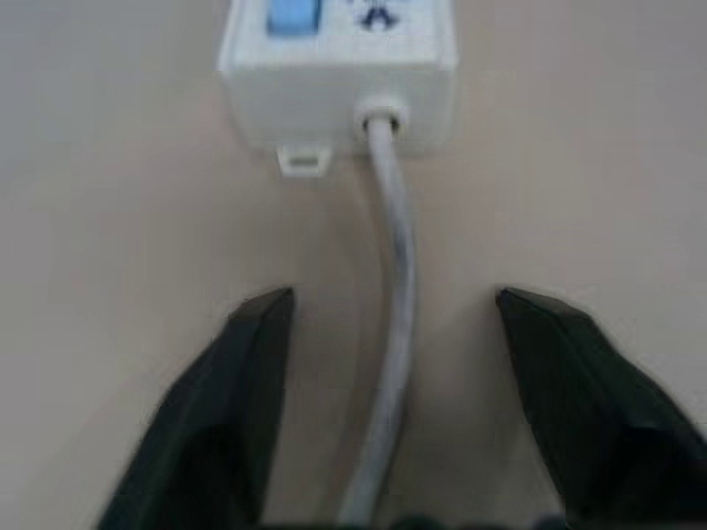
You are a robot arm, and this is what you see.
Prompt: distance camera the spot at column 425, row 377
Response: About 3.9 inches

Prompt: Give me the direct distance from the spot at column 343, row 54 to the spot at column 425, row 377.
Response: About 3.0 inches

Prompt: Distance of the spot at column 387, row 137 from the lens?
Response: About 4.3 inches

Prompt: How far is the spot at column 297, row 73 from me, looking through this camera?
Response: About 4.0 inches

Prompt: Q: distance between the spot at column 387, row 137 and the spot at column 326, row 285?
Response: About 1.6 inches

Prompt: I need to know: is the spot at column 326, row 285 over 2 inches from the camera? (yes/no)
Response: Yes

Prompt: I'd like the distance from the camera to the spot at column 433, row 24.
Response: About 4.1 inches

